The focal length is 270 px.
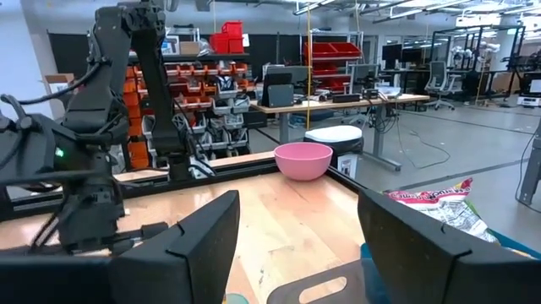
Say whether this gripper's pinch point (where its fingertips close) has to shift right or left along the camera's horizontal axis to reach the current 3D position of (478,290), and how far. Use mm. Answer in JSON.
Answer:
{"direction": "right", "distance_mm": 29}

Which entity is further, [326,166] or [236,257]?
[326,166]

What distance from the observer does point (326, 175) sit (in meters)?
0.73

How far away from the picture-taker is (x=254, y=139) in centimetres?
398.1

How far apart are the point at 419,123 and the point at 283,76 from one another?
347.0 cm

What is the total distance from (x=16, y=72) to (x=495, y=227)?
6108 millimetres

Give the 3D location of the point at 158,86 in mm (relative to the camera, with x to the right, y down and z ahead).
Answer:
(-235, -139, 567)

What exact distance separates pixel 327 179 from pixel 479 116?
5670mm

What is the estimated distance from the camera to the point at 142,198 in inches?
25.18

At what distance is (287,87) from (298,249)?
203.4 cm

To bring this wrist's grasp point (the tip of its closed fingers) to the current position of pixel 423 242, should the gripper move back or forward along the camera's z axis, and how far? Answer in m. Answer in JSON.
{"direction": "back", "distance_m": 0.042}

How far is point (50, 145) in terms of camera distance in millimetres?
300

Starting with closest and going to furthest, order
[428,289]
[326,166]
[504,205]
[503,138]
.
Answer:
1. [428,289]
2. [326,166]
3. [504,205]
4. [503,138]

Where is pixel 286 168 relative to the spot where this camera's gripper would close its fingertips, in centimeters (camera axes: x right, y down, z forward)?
(2.7, 1.9, 57.0)

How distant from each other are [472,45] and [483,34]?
26.1 centimetres

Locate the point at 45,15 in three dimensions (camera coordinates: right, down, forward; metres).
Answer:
(-3.459, -2.103, 4.147)

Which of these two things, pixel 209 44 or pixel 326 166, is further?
pixel 209 44

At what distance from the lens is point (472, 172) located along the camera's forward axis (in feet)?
9.01

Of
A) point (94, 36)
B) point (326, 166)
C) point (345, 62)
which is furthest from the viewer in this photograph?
point (345, 62)

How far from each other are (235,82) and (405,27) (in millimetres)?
4876

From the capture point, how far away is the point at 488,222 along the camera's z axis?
1.94m

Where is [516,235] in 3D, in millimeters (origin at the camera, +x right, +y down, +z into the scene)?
(1615, 540, 1789)

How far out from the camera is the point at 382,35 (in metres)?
5.54

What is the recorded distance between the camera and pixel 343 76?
16.084ft

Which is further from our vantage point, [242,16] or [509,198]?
[242,16]

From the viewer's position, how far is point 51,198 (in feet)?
2.03

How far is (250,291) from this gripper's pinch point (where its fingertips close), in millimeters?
308
